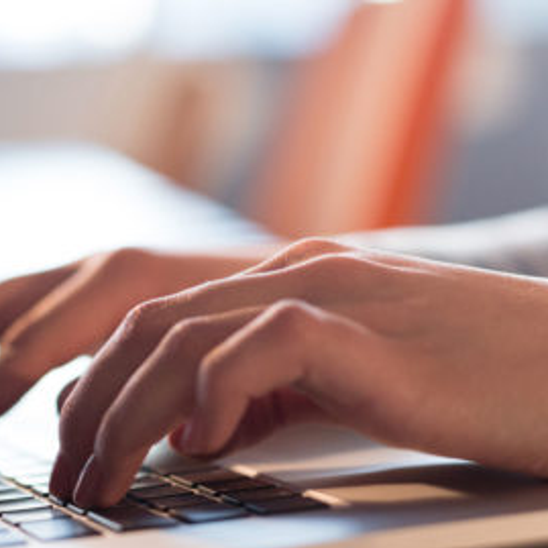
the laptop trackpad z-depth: 53.5 cm
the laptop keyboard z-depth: 50.9 cm
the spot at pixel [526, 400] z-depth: 49.4 cm
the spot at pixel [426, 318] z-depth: 49.5 cm
